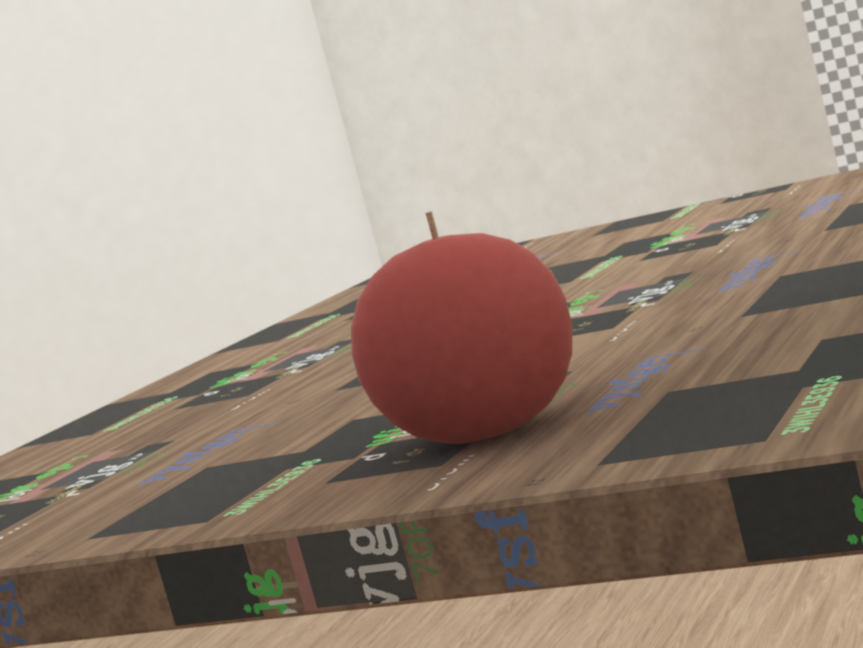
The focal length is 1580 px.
Depth-wise, the surface at x=300, y=64 or the surface at x=547, y=330: which comes first?
[a] the surface at x=300, y=64 [b] the surface at x=547, y=330
[b]

Depth-wise, the surface at x=406, y=245 or the surface at x=413, y=263: which comes first?
[a] the surface at x=413, y=263 [b] the surface at x=406, y=245
[a]

Depth-wise, the surface at x=410, y=242 or the surface at x=436, y=288: which comes first?
[a] the surface at x=410, y=242 [b] the surface at x=436, y=288
[b]

Quick one: depth of the surface at x=428, y=335?
[a] 207.5 cm [b] 84.6 cm [c] 54.1 cm [d] 132.5 cm
[c]

Straight-line distance, the surface at x=436, y=288 to the surface at x=428, y=335? In cm, please.
1.7 cm.

What's the length of the vector from the surface at x=413, y=263 to the surface at x=410, y=242?
[a] 181.7 cm [b] 389.5 cm
[b]

